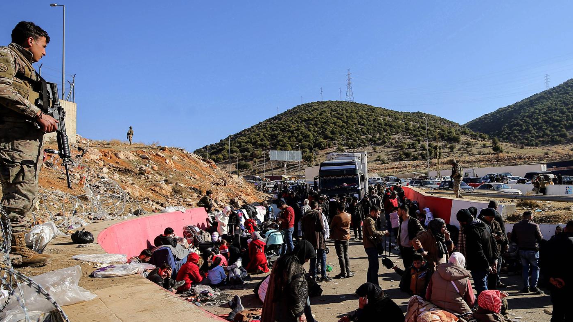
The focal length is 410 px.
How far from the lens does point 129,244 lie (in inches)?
391

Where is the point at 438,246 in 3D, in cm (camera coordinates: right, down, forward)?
(240, 135, 627)

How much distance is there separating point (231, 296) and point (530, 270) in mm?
5900

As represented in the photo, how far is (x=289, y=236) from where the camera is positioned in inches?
460

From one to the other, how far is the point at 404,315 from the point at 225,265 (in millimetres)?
5443

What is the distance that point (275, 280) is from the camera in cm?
463

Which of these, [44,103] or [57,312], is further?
[44,103]

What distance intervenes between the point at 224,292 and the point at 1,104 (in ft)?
18.3

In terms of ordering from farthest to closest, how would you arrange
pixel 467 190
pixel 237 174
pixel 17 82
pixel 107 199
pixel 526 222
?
pixel 237 174, pixel 467 190, pixel 107 199, pixel 526 222, pixel 17 82

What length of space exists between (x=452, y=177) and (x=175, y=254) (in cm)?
1673

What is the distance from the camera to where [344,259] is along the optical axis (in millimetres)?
9479

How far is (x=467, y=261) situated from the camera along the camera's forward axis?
21.0 ft

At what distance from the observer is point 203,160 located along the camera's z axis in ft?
134

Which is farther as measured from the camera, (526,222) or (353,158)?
(353,158)

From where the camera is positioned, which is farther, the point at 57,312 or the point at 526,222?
the point at 526,222

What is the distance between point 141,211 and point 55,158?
7782 millimetres

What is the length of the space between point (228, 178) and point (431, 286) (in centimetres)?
3536

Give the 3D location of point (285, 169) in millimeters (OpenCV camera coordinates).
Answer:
(75, 1435, 72361)

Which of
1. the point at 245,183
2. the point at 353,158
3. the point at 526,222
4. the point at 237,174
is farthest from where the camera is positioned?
the point at 237,174

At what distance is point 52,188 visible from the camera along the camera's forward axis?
15572 mm

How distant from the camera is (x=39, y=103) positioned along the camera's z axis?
15.7 ft

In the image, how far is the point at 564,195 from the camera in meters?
24.8

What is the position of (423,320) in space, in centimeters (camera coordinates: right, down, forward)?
(142, 164, 414)
